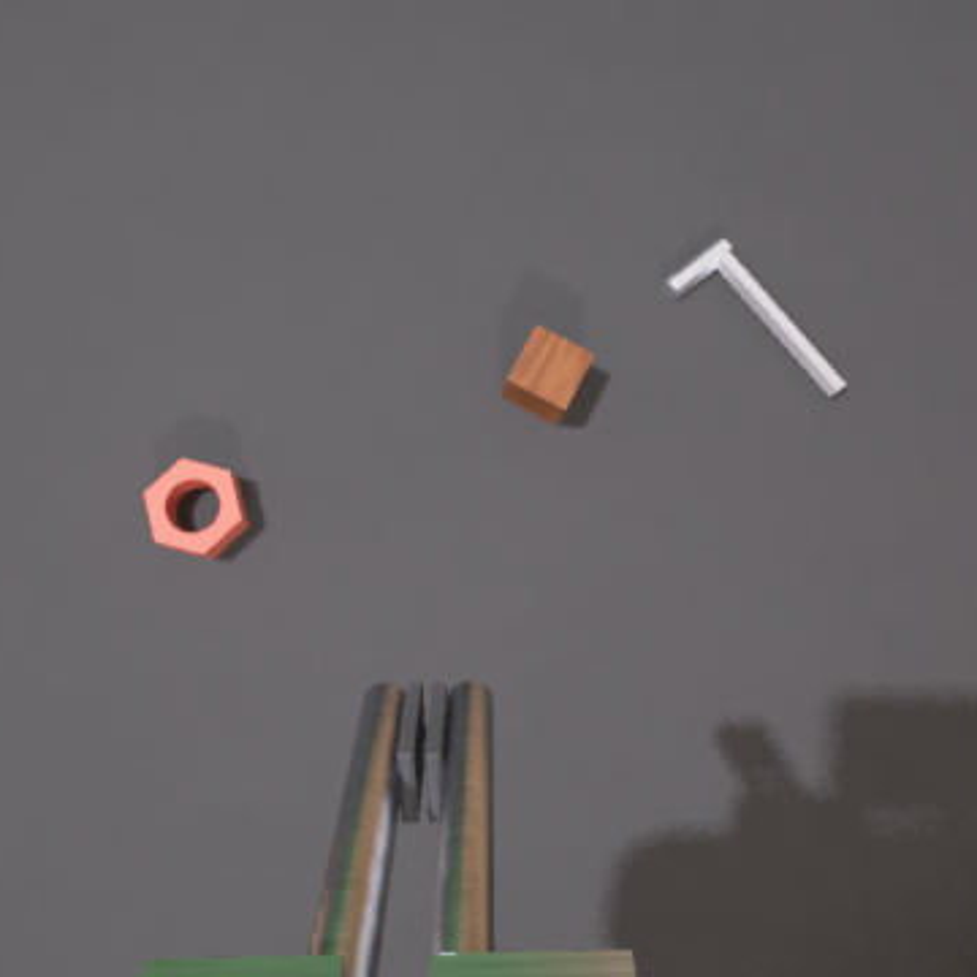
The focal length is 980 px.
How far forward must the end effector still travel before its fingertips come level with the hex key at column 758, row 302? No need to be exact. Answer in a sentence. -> The along-axis distance from the fingertips to the hex key at column 758, row 302 works out to 30 centimeters.
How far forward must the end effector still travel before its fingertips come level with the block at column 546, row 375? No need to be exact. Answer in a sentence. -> The along-axis distance from the fingertips to the block at column 546, row 375 works out to 26 centimeters.
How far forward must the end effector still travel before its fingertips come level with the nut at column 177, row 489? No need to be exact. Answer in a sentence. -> The along-axis distance from the fingertips to the nut at column 177, row 489 works out to 24 centimeters.
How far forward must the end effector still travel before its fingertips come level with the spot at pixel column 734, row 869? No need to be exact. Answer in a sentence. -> The along-axis distance from the fingertips to the spot at pixel column 734, row 869 works out to 19 centimeters.
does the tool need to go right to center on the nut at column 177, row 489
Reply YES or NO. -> NO.
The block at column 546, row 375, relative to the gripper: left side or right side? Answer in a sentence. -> Relative to the gripper, the block at column 546, row 375 is on the right.
